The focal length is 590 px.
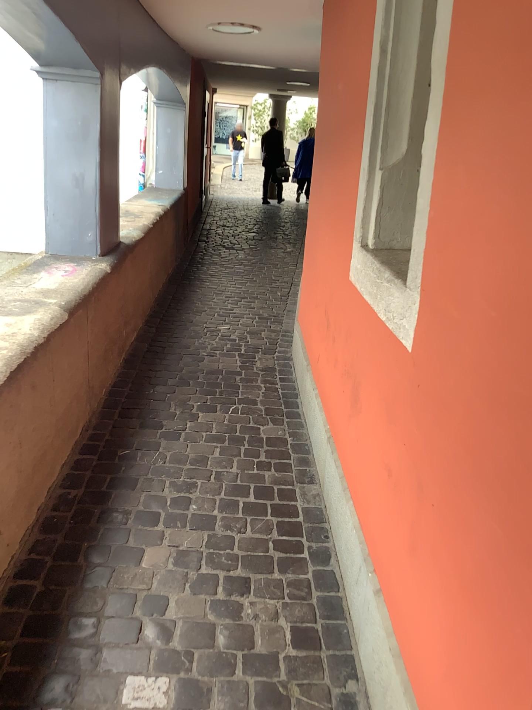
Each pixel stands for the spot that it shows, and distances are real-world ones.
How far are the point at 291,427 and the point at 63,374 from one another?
3.54ft

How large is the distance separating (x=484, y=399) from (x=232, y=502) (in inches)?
55.2

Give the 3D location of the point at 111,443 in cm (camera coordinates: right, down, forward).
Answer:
(-65, 41, 248)

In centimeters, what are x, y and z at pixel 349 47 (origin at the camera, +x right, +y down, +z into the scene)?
(31, -111, 219)

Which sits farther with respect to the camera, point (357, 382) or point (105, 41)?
point (105, 41)

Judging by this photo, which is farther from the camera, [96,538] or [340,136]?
[340,136]

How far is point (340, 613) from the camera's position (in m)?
1.71

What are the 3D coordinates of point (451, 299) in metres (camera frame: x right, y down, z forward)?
(0.36, -0.09, 1.13)

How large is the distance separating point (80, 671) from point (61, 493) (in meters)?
0.78

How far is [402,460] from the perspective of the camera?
140cm

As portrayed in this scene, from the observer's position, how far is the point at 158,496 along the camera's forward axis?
7.12ft

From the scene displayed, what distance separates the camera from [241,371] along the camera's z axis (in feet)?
10.9

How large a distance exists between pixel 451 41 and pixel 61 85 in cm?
219

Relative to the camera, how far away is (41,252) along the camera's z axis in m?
2.91

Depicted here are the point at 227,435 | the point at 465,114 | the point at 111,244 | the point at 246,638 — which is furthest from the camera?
the point at 111,244

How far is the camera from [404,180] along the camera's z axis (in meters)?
1.89

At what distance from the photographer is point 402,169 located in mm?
1896

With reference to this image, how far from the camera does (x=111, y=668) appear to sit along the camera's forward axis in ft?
4.88

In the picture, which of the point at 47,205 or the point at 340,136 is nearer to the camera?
the point at 340,136

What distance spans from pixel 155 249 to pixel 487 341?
11.6 ft

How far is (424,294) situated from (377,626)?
87 cm

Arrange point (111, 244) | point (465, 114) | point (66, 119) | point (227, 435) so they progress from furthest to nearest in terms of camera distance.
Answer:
point (111, 244)
point (66, 119)
point (227, 435)
point (465, 114)

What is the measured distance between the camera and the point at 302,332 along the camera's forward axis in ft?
10.5
